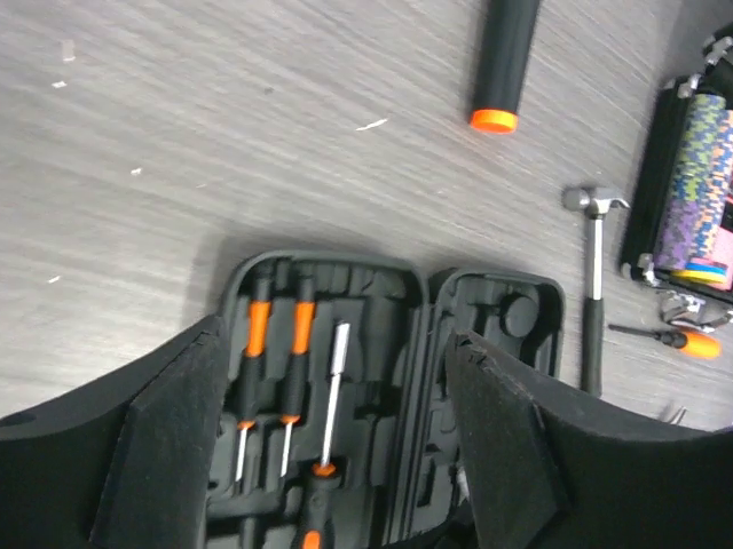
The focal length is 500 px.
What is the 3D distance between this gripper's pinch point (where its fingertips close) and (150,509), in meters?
0.072

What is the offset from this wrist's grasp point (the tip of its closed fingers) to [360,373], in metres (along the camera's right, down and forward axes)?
(0.005, 0.049, 0.187)

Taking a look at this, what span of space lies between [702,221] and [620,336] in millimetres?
140

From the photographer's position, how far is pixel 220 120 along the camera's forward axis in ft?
0.961

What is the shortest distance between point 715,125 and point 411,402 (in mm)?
409

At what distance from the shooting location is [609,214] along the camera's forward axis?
1.626ft

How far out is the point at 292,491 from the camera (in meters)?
0.319

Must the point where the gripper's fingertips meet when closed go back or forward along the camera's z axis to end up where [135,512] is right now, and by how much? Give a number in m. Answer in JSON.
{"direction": "back", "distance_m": 0.066}

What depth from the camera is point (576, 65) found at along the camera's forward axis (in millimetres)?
447

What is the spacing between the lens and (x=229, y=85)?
0.293m

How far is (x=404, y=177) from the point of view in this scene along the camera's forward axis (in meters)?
0.366

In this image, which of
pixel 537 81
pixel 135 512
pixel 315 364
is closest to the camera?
pixel 135 512

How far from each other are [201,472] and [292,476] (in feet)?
0.694

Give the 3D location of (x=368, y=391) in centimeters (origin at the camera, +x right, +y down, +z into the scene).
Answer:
(0.1, 8.2, 34.5)

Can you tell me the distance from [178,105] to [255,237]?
8.9 cm

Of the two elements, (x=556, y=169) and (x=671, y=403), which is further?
(x=671, y=403)

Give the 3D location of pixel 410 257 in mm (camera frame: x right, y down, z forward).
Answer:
(33, -13, 378)

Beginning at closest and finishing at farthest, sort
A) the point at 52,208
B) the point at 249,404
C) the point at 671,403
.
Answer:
the point at 52,208, the point at 249,404, the point at 671,403

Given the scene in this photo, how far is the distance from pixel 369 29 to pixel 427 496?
0.347 metres

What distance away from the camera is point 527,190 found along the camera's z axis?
0.434 meters

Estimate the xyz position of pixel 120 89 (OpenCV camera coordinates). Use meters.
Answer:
(-0.134, -0.101, 0.263)

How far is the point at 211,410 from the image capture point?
0.431ft

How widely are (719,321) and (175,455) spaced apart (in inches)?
26.57

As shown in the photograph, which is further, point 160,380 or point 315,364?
point 315,364

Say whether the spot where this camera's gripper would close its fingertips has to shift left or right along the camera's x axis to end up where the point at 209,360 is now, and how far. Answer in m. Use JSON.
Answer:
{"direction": "left", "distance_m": 0.032}

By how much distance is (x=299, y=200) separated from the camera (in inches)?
12.81

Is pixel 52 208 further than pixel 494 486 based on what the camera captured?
Yes
